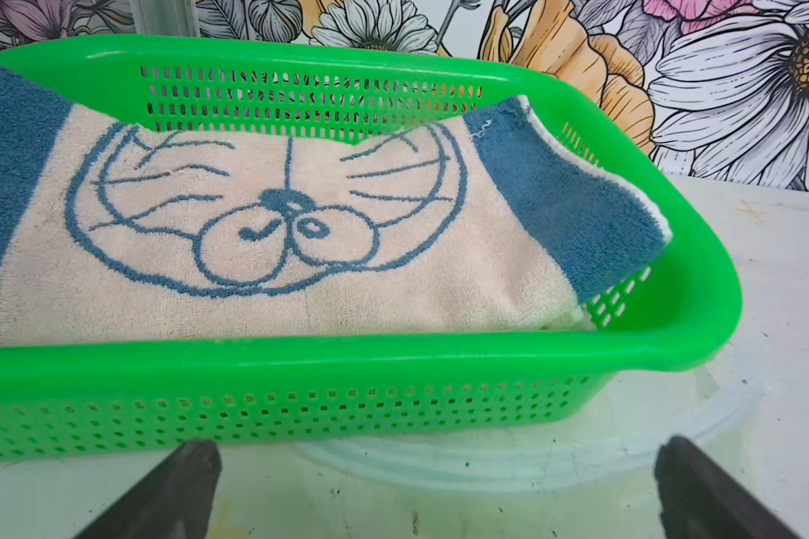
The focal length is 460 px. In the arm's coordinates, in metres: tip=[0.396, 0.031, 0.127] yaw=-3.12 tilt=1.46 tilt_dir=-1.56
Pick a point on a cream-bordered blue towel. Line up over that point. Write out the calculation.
Cream-bordered blue towel: at (32, 221)
Going straight down, the gripper lands: below the image
Error right in the image ≈ -0.194 m
Error up in the image ≈ 0.136 m
Image right, in the arm's axes = (cos(yaw), sin(yaw)) = (cos(-3.12), sin(-3.12)) = (-1.000, -0.022)
Image up, in the arm's axes = (-sin(yaw), cos(yaw)) = (0.022, -1.000)
Move = error right × image right + error up × image up = -0.194 × (-1.000, -0.022) + 0.136 × (0.022, -1.000) = (0.197, -0.132) m
Goal = tip + move = (0.396, 0.031) + (0.197, -0.132) = (0.593, -0.101) m
Length of the move = √(0.197² + (-0.132)²) = 0.237 m
Lined up before the move (within 0.02 m)? 0.237 ≥ 0.02, so no
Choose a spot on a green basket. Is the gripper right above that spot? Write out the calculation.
Green basket: at (131, 396)
Going straight down, the gripper lands: below the image
Error right in the image ≈ -0.080 m
Error up in the image ≈ 0.028 m
Image right, in the arm's axes = (cos(yaw), sin(yaw)) = (cos(-3.12), sin(-3.12)) = (-1.000, -0.022)
Image up, in the arm's axes = (-sin(yaw), cos(yaw)) = (0.022, -1.000)
Move = error right × image right + error up × image up = -0.080 × (-1.000, -0.022) + 0.028 × (0.022, -1.000) = (0.081, -0.026) m
Goal = tip + move = (0.396, 0.031) + (0.081, -0.026) = (0.477, 0.005) m
Length of the move = √(0.081² + (-0.026)²) = 0.085 m
Lined up (within 0.02 m)? 0.085 ≥ 0.02, so no
